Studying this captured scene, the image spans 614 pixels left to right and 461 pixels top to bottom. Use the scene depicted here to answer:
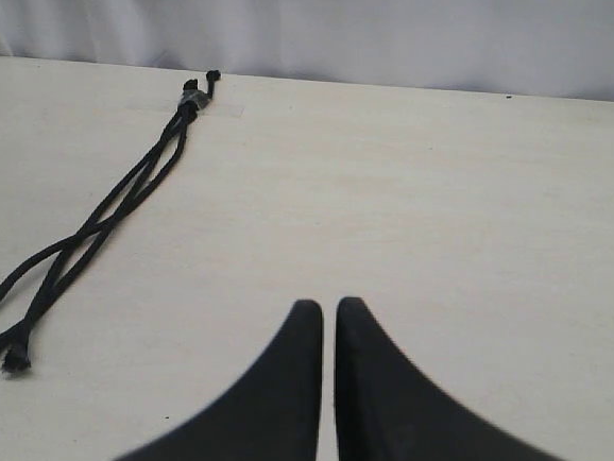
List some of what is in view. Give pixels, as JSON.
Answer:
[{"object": "cord", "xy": [113, 210]}]

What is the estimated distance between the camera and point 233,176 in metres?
0.504

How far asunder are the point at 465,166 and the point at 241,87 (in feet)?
1.017

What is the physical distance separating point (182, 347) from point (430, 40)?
499mm

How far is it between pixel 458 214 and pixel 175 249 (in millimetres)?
245

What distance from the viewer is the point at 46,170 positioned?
506 millimetres

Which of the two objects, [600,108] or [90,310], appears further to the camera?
[600,108]

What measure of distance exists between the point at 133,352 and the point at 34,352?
0.061m

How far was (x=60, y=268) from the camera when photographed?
396 millimetres

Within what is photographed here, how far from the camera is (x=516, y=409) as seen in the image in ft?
1.025

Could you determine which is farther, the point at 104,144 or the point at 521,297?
the point at 104,144

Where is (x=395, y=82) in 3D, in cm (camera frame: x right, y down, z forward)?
(11.8, -19.7, 69.1)

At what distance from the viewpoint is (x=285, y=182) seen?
1.634ft

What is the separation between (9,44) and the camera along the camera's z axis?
0.735 m

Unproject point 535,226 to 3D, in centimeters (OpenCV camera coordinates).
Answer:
(19.7, -0.3, 45.1)

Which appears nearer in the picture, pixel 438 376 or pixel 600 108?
pixel 438 376

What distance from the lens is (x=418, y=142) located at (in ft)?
1.860

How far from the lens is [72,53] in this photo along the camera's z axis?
73.0 centimetres
